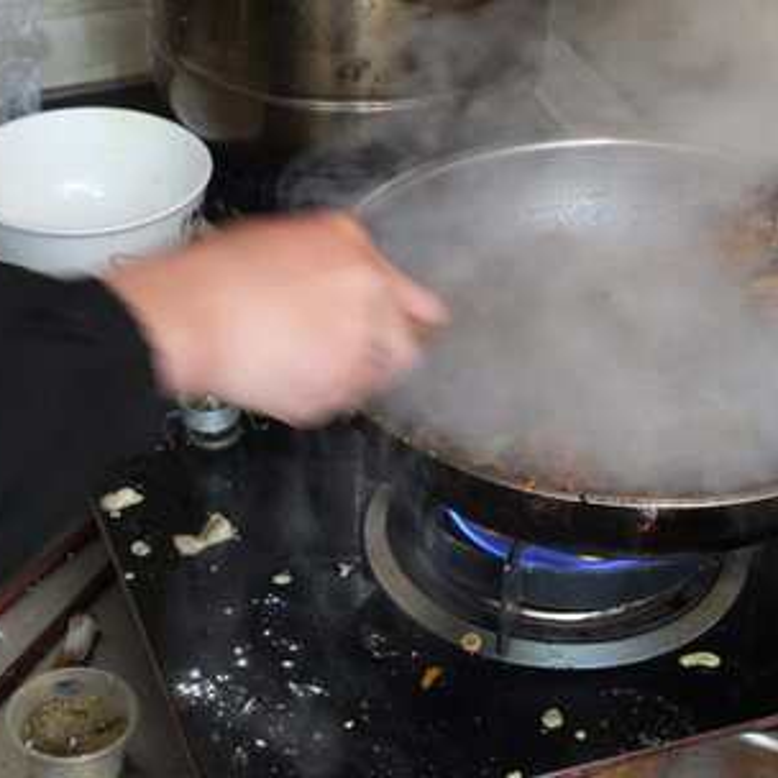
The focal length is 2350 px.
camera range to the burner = 1.31 meters.
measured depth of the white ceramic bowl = 1.61 meters.
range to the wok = 1.35 meters.
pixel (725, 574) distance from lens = 1.35 meters.
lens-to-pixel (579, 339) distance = 1.35 meters.
